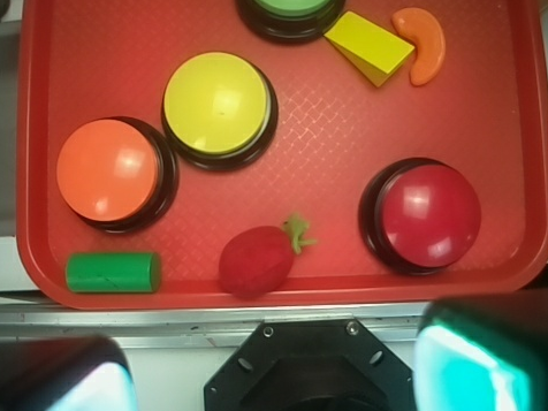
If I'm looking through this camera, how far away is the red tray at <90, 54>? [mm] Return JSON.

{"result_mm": 301}

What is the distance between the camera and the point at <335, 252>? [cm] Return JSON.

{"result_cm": 28.8}

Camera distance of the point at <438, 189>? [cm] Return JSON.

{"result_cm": 25.7}

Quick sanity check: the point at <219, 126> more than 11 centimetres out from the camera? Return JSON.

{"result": true}

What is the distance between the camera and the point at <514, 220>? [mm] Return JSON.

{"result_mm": 291}

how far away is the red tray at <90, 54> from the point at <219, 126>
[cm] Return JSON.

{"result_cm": 13.4}

